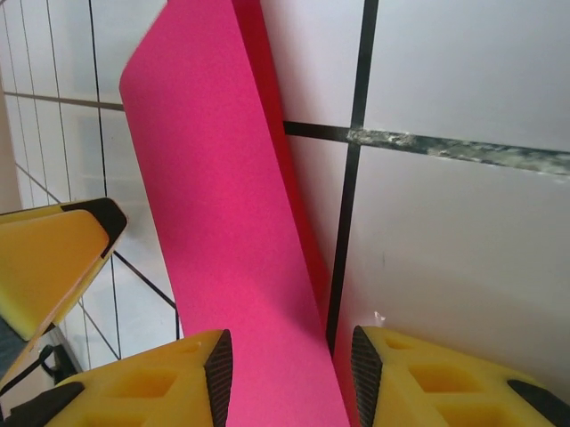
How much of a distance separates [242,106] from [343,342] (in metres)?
0.076

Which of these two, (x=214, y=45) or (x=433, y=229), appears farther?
(x=214, y=45)

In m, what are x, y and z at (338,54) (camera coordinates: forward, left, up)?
(0.090, -0.014, 0.042)

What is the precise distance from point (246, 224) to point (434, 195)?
5.9cm

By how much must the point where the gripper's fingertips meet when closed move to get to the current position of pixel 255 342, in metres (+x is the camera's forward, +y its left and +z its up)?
(0.030, 0.012, -0.010)

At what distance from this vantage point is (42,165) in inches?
15.25

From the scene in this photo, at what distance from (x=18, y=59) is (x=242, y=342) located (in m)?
0.441

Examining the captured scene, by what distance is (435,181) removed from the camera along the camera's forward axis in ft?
0.255

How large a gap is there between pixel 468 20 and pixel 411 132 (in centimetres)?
2.3

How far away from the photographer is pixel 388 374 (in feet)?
0.216

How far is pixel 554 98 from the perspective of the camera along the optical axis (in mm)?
60

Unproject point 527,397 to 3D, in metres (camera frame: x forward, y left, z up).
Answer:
(0.058, -0.040, -0.030)

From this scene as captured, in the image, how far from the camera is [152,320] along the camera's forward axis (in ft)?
0.710

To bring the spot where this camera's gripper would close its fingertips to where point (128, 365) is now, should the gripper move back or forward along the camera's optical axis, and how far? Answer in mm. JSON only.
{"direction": "back", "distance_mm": 22}

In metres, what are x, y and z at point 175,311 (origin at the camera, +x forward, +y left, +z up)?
(0.190, 0.059, -0.051)

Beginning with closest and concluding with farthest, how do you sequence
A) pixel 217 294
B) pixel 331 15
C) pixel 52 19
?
pixel 331 15 → pixel 217 294 → pixel 52 19

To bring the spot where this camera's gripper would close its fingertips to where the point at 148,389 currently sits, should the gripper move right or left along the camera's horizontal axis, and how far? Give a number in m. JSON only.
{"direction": "left", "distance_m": 0.030}

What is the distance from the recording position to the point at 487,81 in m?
0.067

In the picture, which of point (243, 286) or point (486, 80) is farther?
point (243, 286)

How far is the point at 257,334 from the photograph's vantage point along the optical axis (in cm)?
12.2

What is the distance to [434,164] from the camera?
0.253 feet

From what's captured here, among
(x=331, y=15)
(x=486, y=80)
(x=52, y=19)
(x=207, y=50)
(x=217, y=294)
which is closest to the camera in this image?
(x=486, y=80)

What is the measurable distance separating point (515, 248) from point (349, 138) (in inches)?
1.79

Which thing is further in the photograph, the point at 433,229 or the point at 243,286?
the point at 243,286

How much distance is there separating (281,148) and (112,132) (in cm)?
15.7

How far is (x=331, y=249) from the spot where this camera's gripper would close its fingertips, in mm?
29

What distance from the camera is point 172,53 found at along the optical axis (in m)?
0.125
